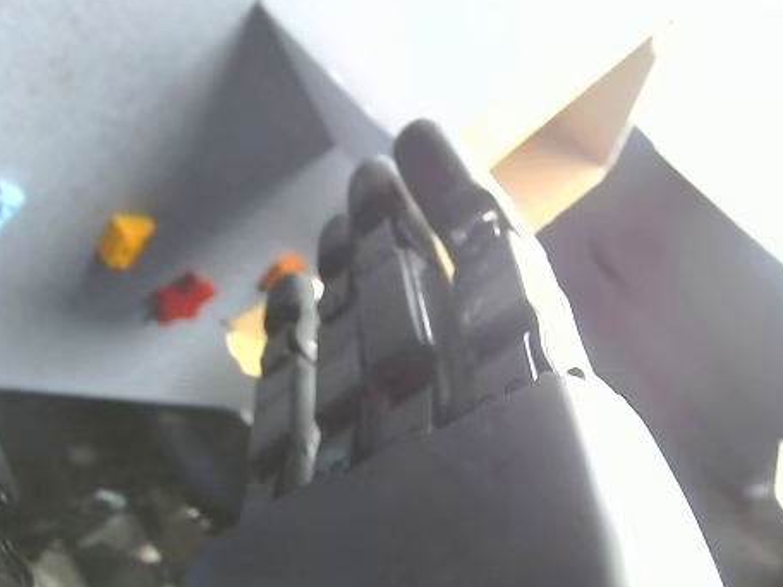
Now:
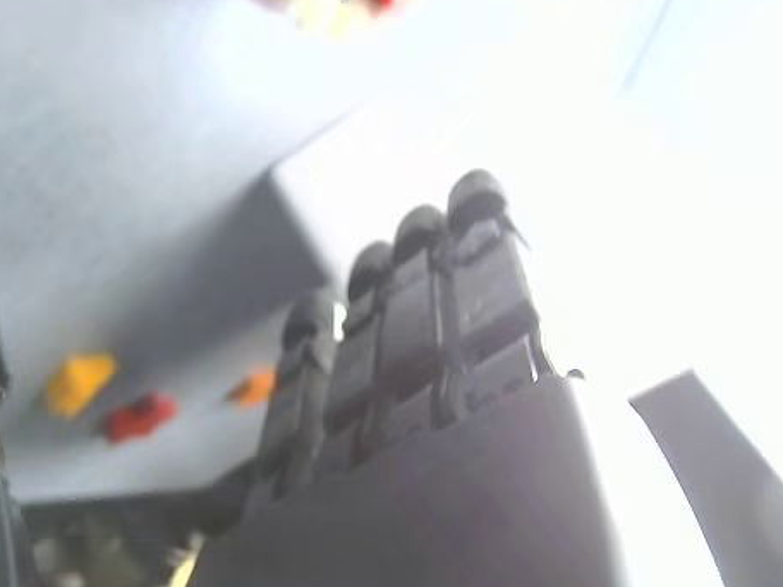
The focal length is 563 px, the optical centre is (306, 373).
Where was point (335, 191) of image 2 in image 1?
[316, 3]
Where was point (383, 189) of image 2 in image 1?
out of view
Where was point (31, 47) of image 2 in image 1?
out of view
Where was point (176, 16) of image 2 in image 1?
out of view
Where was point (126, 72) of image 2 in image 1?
out of view
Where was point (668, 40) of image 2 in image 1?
out of view
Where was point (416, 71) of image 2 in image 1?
out of view
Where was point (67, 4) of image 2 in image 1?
out of view
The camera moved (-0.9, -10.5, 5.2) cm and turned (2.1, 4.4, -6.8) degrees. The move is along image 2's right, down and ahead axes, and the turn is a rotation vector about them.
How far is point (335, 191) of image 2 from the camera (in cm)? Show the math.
Same point in image 1: (316, 3)
Lens distortion: small
With the camera's turn undone = (316, 3) rotated by (-2.1, -4.4, 6.8) degrees = (315, 33)
Shift in y = 33 - 191 = -158 px
Pixels from centre = 33 - 373 = -340 px
Depth = (focal length · move down - pixels from centre · move ahead) / shift = (563 · (-10.5) - (-340) · 5.2) / (-158) = (-5911.5 - (-1768)) / (-158) = -4143.5 / (-158) = 26.2 cm
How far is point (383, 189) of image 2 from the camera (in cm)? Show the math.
Same point in image 1: out of view, so can't triangulate
Estimated depth ≈ 26.0 cm
